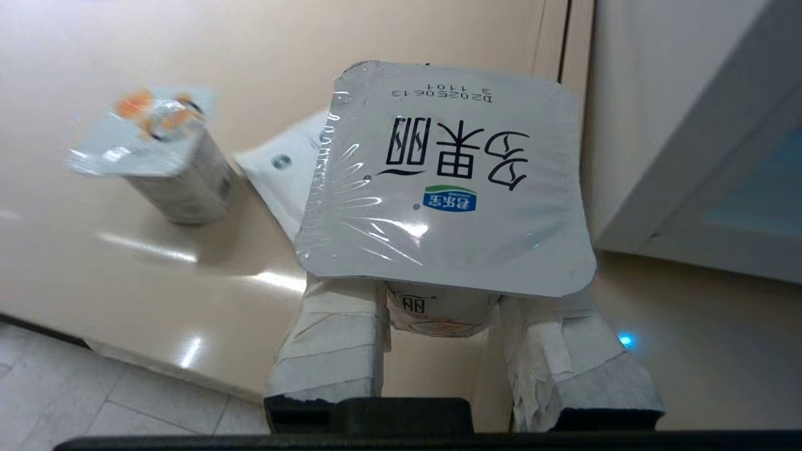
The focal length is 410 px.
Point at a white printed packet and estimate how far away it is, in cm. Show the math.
Position in the image: (443, 205)
Opposite edges: (315, 169), (580, 193)
Size in the image = sqrt((580 - 315)^2 + (193 - 169)^2) = 266 px
Physical size: about 6.3 cm
Depth = focal length * physical size / size in the image = 410 * 6.3 / 266 = 9.7 cm
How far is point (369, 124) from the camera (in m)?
0.10
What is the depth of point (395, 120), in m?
0.10
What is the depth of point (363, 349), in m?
0.08
